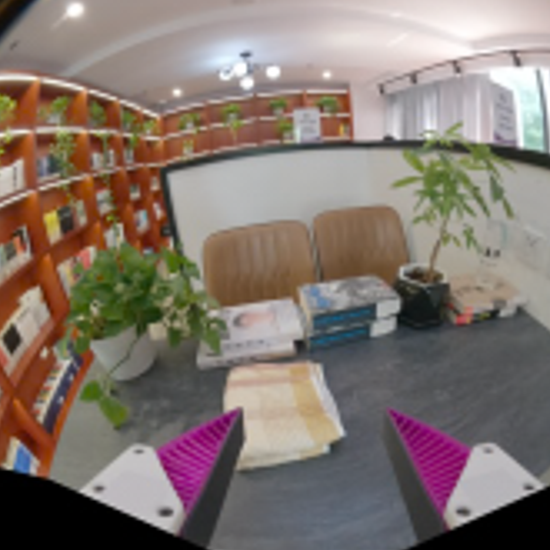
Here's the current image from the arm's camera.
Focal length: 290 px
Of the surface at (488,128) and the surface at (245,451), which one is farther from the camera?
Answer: The surface at (488,128).
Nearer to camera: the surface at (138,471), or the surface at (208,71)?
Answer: The surface at (138,471).
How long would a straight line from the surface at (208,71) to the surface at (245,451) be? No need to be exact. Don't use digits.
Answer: Three hundred eighty-three centimetres.
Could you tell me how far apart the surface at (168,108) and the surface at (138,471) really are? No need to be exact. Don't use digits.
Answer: Five hundred twenty-one centimetres.
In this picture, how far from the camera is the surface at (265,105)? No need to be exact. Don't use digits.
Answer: Four hundred twenty-three centimetres.
